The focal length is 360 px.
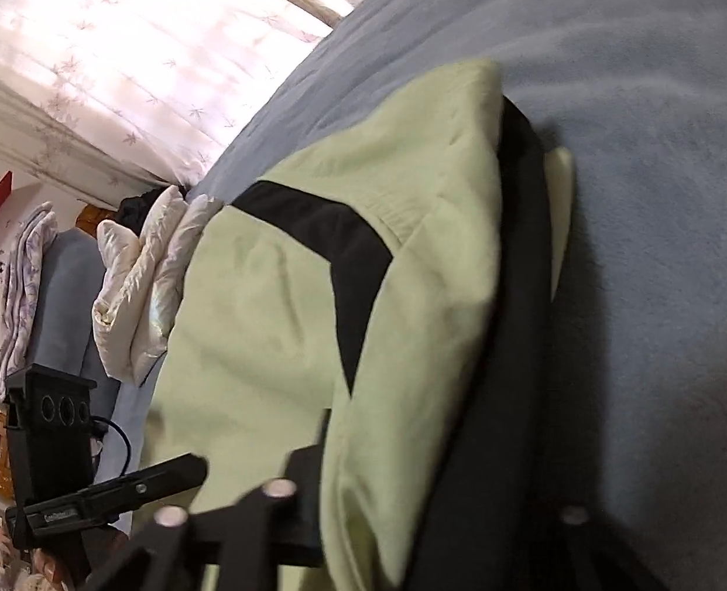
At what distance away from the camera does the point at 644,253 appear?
72mm

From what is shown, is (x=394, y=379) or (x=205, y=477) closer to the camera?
(x=394, y=379)

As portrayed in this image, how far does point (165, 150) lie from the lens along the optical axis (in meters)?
1.265

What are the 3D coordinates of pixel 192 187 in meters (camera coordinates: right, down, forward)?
(-0.760, -0.492, 1.420)

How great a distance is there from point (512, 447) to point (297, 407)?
0.304ft

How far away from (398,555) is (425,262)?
68mm

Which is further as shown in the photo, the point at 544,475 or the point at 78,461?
the point at 78,461

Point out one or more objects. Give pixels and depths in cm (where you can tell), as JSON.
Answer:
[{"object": "curtained window", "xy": [106, 40]}, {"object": "garment", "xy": [264, 297], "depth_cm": 17.3}, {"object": "cream quilted jacket", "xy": [147, 274], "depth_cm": 47.2}]

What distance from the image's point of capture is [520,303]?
0.259 ft

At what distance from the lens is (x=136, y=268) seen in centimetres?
46.8

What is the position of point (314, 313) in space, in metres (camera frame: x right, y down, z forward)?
(-0.020, 0.007, 0.147)

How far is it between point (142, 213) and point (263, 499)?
157.7 cm

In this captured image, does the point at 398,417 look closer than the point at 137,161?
Yes

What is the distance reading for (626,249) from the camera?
7.8 centimetres

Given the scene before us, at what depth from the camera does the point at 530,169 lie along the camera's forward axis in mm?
100

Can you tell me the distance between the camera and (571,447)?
0.219ft

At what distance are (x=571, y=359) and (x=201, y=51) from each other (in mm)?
1362

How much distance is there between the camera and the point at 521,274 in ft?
0.271
